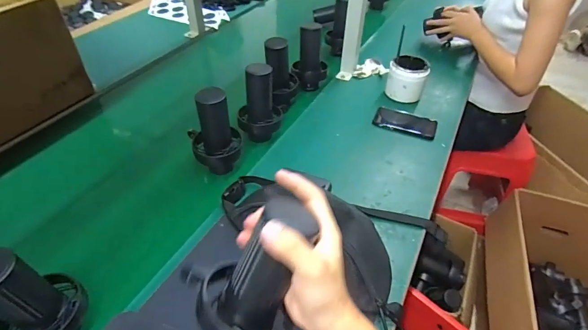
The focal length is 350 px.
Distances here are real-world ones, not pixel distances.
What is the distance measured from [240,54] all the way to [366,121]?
0.76 meters

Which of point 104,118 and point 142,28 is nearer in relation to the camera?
point 104,118

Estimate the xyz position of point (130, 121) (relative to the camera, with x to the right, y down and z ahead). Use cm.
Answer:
(-51.2, -13.7, 109.5)

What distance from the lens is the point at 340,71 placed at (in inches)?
40.93

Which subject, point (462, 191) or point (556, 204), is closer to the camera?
point (556, 204)

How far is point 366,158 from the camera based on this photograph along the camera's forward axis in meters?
0.77

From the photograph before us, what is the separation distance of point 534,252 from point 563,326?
298 millimetres

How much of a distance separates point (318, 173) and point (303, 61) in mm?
362

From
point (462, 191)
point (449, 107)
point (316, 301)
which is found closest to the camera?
point (316, 301)

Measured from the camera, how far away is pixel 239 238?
33.3 cm

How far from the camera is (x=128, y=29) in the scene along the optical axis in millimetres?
1220

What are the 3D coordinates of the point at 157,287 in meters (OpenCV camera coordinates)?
(-0.206, 0.185, 0.528)

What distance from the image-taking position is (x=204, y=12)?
4.482 feet

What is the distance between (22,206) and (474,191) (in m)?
1.93

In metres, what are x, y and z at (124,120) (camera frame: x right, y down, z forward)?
(-0.518, -0.136, 1.067)

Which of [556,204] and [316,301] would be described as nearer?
[316,301]

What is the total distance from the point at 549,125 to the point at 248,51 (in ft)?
5.19

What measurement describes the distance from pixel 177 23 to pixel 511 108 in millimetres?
1219

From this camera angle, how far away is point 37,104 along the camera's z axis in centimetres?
88.2

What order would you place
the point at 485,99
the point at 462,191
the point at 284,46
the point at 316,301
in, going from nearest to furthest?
the point at 316,301
the point at 284,46
the point at 485,99
the point at 462,191

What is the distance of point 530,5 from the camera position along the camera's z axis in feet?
3.10

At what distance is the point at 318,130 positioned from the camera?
0.85 metres

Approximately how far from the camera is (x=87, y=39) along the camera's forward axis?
110.6cm
